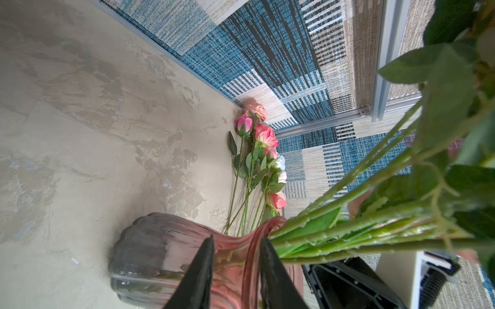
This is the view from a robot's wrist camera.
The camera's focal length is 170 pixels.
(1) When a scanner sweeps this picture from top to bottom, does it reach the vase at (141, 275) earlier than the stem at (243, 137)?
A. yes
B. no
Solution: B
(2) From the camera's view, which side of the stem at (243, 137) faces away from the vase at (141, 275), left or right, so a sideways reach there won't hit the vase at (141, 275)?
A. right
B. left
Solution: A
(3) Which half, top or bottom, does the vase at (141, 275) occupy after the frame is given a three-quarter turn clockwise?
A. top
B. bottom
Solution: B
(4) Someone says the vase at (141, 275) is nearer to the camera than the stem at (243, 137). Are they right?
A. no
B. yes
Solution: B
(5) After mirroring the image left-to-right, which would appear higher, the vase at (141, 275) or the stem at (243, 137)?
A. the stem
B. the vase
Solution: A
